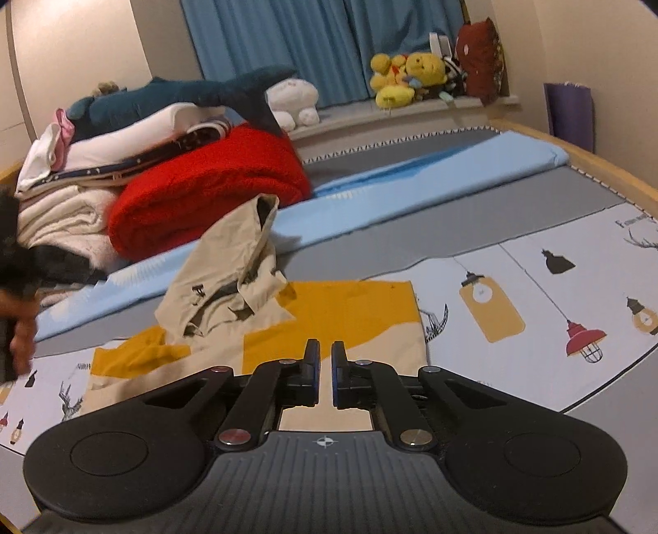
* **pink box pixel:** No pink box visible
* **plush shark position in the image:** [185, 95]
